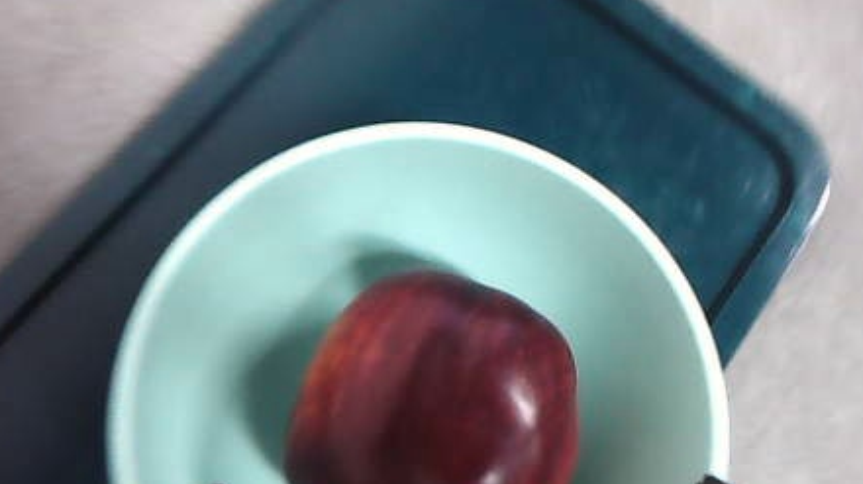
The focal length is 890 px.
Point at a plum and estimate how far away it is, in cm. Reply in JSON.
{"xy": [436, 420], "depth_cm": 18.6}
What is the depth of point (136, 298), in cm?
22.9
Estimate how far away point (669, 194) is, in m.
0.264
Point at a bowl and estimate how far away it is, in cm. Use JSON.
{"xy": [181, 390], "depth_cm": 19.3}
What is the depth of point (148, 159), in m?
0.238
